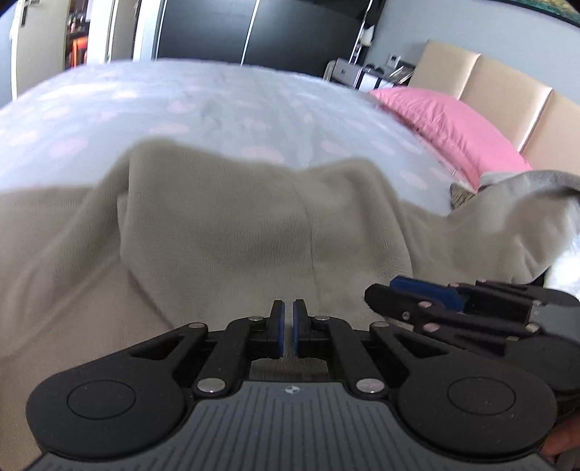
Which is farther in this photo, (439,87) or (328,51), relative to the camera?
(328,51)

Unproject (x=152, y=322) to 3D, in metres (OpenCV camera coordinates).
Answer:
(-0.093, 0.055, 0.158)

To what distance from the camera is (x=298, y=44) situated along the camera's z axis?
1780 mm

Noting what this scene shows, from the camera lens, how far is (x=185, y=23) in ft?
4.80

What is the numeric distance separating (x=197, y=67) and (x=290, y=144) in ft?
2.45

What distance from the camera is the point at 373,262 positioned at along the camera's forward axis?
0.22 m

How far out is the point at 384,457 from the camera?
3.7 cm

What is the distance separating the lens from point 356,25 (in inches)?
67.25

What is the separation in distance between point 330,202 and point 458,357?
194 millimetres

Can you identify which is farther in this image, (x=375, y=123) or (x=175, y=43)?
(x=175, y=43)

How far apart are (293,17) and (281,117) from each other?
1792mm

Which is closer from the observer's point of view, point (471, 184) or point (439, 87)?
point (471, 184)

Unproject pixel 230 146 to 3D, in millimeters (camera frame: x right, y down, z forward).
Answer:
(-101, -155, 415)

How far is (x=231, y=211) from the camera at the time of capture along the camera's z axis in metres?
0.20

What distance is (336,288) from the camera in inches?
8.10

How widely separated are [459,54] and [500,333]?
1.59m

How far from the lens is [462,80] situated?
100.4cm

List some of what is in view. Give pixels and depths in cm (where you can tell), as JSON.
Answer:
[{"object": "grey garment", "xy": [525, 188]}, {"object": "pink pillow", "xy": [446, 126], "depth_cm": 76.7}, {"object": "beige fleece garment", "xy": [225, 225], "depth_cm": 19.2}]
